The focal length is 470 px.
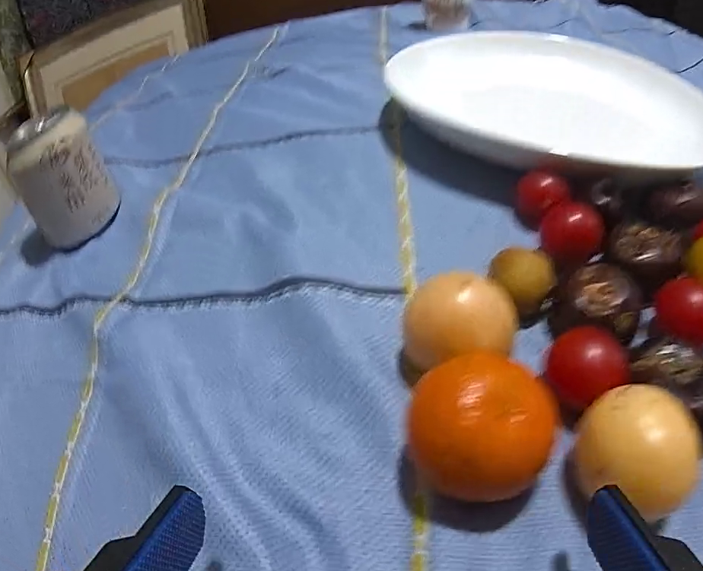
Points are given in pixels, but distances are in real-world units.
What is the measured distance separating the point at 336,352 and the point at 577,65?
358 millimetres

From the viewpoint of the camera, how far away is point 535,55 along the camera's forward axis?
371mm

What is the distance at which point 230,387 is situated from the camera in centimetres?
18.0

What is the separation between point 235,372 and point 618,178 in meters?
0.208

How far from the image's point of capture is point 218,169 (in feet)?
1.039

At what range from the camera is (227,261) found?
0.787ft

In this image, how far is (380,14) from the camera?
61.7 cm

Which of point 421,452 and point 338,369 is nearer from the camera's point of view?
point 421,452

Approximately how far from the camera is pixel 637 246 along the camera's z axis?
0.178 m

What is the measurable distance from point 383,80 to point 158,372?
329 mm

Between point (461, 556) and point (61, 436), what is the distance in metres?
0.176

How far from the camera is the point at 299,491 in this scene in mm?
144

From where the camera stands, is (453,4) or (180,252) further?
(453,4)

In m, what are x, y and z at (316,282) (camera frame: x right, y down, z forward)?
(-0.016, -0.002, 0.215)

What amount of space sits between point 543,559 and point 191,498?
10.3cm

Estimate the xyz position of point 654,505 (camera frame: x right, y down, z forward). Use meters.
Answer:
(0.083, 0.058, 0.098)

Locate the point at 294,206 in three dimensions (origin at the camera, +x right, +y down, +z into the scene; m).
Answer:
(-0.033, -0.046, 0.266)

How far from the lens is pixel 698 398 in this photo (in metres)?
0.123

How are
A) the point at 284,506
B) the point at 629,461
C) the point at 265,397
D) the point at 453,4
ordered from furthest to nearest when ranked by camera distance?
1. the point at 453,4
2. the point at 265,397
3. the point at 284,506
4. the point at 629,461

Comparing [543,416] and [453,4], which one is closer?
[543,416]

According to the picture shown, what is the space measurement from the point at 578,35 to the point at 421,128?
0.358 m

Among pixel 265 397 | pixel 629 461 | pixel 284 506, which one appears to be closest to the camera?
pixel 629 461

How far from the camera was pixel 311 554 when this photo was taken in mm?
127
